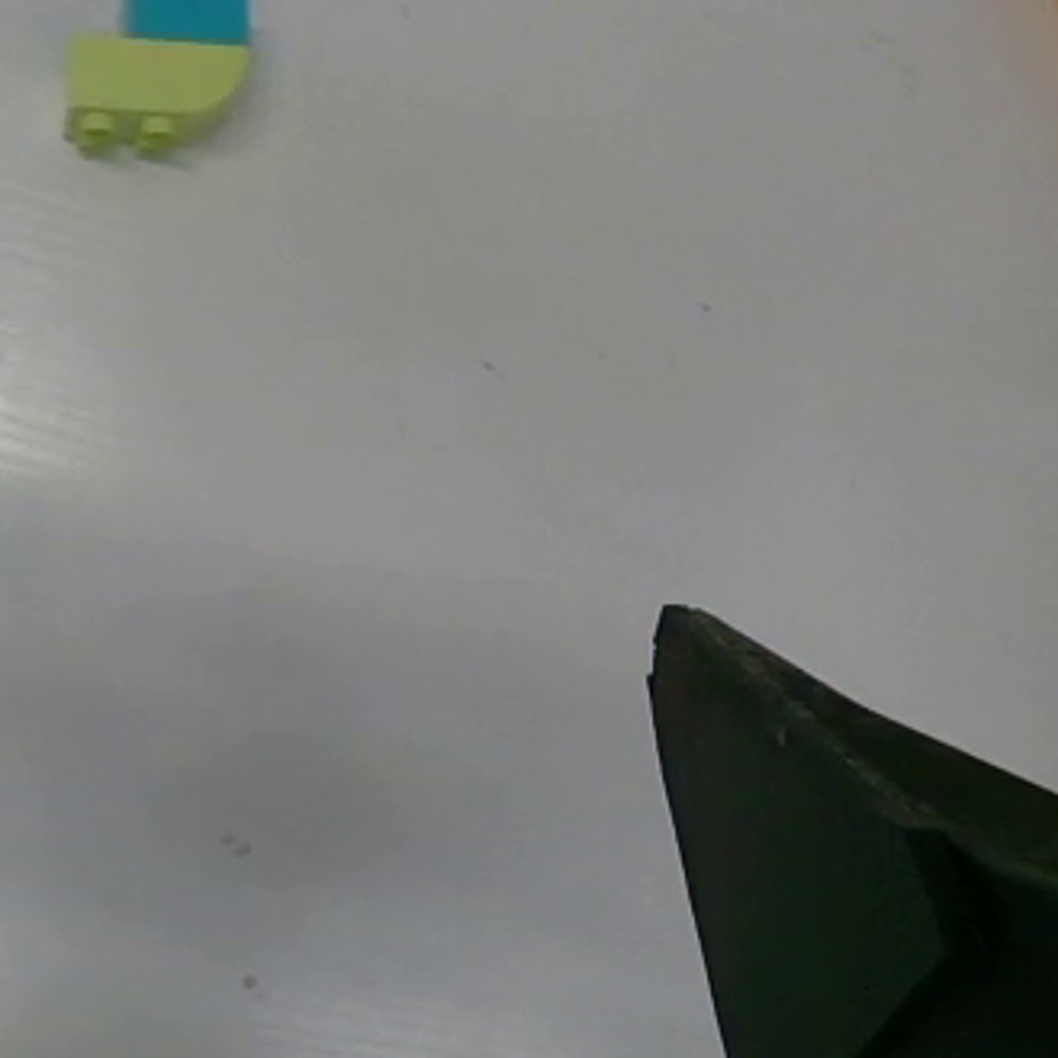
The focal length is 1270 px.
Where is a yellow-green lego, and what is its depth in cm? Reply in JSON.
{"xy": [143, 91], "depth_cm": 33.0}
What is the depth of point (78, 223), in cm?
35.5
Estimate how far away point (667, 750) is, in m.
0.14
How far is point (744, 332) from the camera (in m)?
0.41
